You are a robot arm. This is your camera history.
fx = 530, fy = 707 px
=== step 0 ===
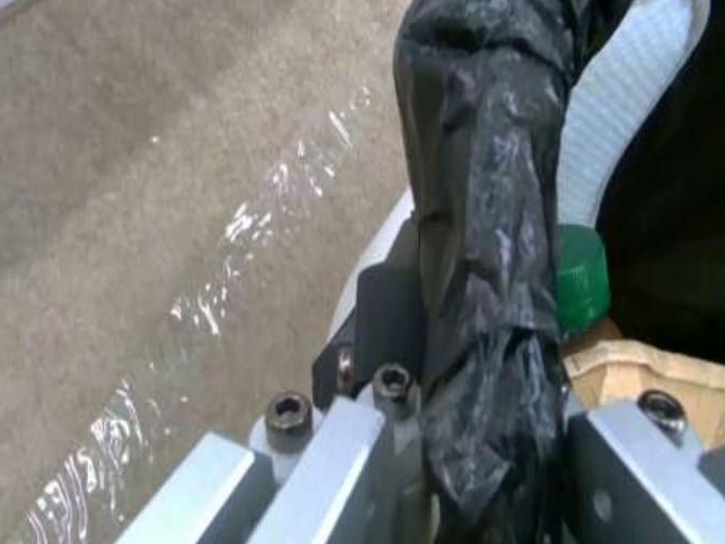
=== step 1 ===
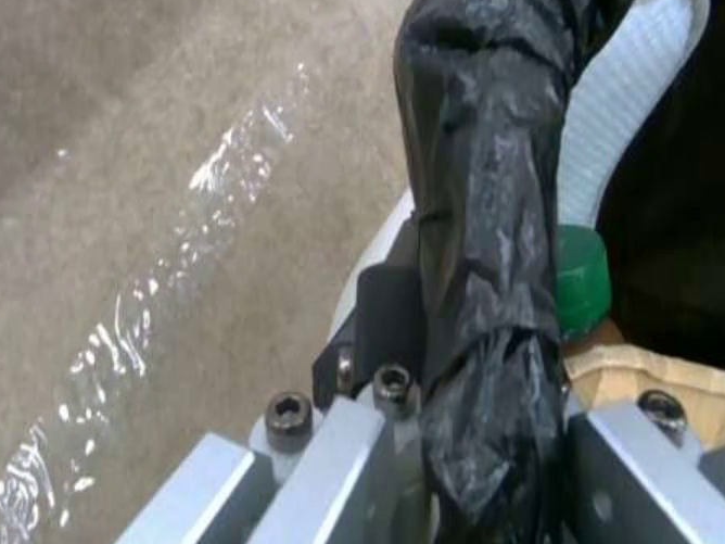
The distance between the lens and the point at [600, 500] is 79 millimetres.
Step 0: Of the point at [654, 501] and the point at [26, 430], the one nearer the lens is the point at [654, 501].
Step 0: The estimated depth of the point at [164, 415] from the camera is 409 millimetres.
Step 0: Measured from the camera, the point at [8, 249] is 413 millimetres away.
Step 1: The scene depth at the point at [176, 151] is 445 millimetres.
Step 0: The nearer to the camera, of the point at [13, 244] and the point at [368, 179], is the point at [13, 244].
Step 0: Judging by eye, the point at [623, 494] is 78 millimetres from the camera.
